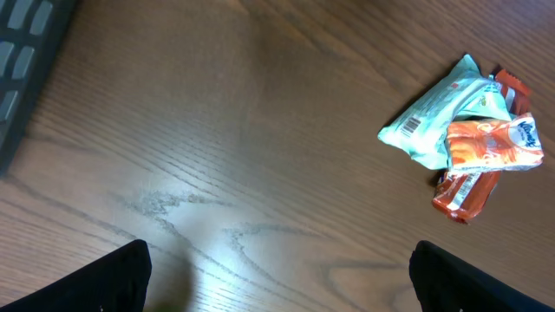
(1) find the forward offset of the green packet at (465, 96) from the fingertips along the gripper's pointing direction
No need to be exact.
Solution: 19 cm.
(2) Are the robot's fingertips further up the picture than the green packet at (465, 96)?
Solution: No.
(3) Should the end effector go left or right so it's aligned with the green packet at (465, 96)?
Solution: Right.
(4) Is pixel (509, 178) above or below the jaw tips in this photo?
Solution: Above.
